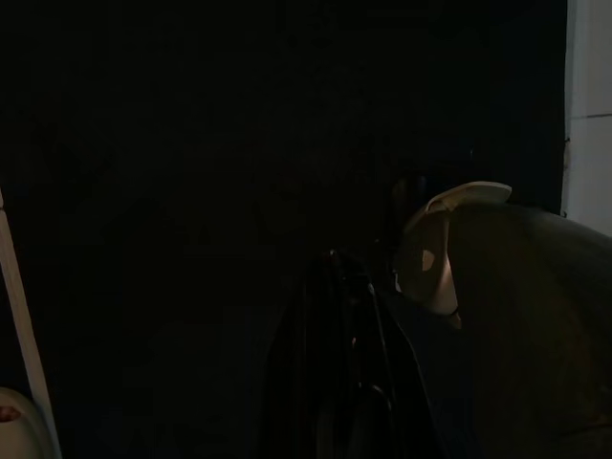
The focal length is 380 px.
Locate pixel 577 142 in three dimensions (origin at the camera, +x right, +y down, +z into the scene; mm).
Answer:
(394, -129, 554)

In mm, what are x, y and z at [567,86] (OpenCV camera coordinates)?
(368, -203, 536)

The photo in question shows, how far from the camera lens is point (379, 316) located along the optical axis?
7.3 cm

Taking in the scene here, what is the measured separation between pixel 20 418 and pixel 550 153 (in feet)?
3.208

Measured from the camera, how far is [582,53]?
1.740 ft

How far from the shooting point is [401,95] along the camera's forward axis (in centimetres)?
54.1

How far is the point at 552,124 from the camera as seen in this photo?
1.799 feet

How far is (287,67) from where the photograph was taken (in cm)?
55.7

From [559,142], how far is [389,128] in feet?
0.824

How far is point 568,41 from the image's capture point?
1.730 ft

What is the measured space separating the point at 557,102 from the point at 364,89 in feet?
0.908

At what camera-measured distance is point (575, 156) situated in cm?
55.8

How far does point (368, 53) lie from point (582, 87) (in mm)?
307

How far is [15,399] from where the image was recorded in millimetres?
672

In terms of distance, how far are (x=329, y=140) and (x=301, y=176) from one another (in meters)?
0.067

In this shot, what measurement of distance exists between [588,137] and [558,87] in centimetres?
8.6

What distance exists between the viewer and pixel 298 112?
56.7 cm

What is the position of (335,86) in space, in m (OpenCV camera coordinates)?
(0.041, -0.207, 0.551)
